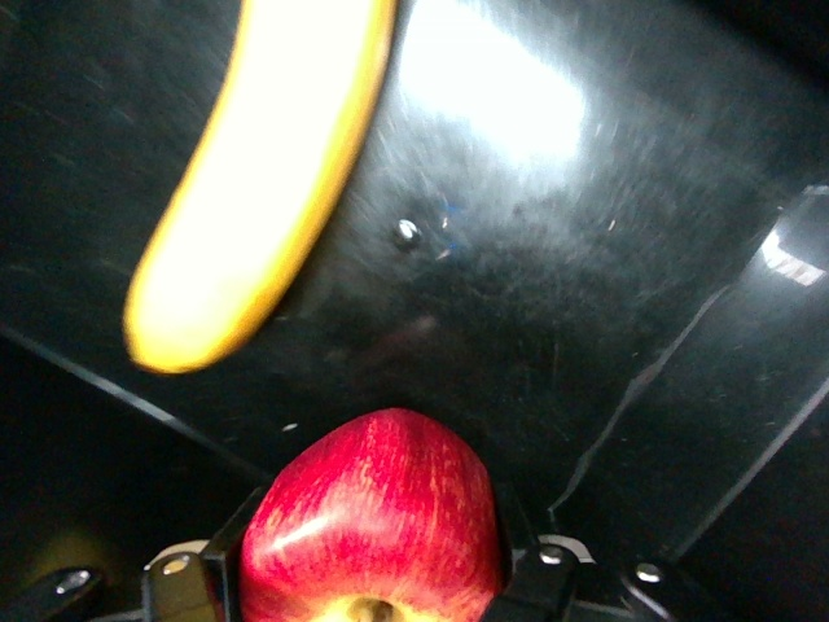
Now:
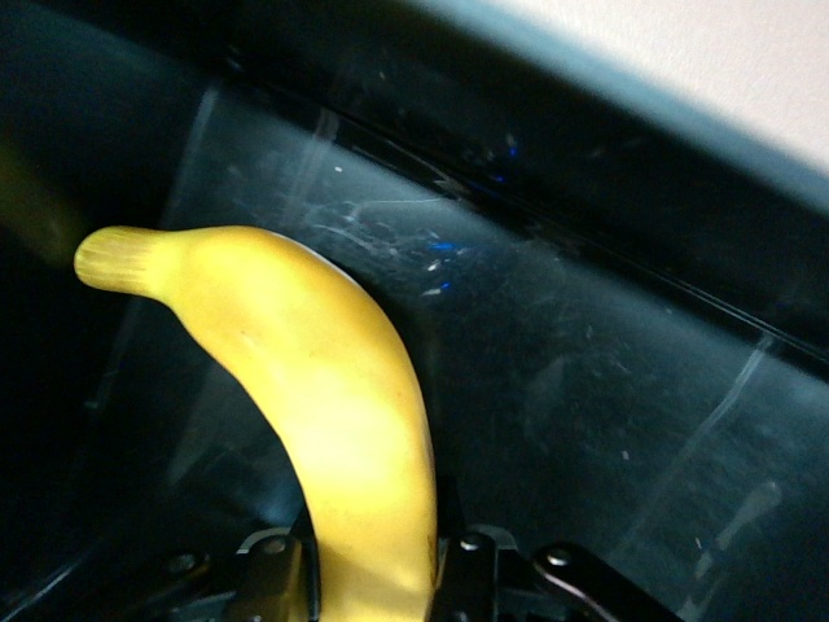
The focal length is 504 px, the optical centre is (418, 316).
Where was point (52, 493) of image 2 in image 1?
out of view
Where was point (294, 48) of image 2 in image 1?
out of view
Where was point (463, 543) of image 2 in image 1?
on the gripper
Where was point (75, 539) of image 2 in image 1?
out of view
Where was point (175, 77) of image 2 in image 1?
out of view
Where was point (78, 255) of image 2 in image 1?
out of view
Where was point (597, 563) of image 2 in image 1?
on the gripper
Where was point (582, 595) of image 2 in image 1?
on the gripper
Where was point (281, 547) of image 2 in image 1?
on the gripper
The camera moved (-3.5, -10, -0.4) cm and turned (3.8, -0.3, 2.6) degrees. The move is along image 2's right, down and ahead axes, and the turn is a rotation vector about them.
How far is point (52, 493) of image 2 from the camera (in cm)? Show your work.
Same point in image 1: out of view, so can't triangulate
Estimated depth ≈ 17.1 cm
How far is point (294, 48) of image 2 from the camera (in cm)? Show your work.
Same point in image 1: out of view, so can't triangulate
Estimated depth ≈ 13.5 cm
